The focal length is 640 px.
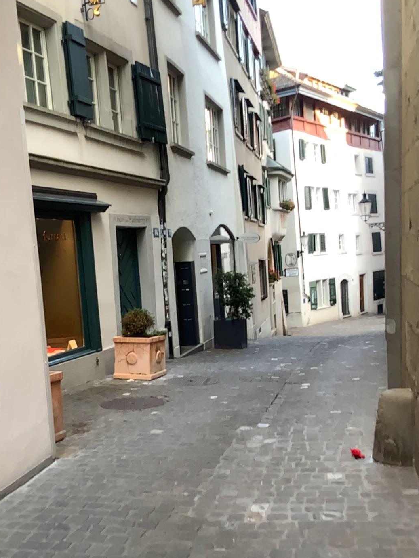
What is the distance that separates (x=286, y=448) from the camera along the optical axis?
461 centimetres

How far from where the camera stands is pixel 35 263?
14.5 ft

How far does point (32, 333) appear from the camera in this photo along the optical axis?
4341mm

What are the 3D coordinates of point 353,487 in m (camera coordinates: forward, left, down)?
(3.71, -0.84, 1.22)

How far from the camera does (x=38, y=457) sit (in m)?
4.34

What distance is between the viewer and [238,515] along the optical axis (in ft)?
11.2

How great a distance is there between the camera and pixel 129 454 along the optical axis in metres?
4.57

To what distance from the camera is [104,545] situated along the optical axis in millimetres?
3051

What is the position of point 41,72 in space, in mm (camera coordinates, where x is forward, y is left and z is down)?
(4839, 1253, -1530)

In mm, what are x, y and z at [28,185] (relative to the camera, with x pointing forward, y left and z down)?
(4335, 1213, -630)

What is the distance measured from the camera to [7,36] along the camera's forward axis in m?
4.17

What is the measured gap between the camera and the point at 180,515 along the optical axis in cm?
344
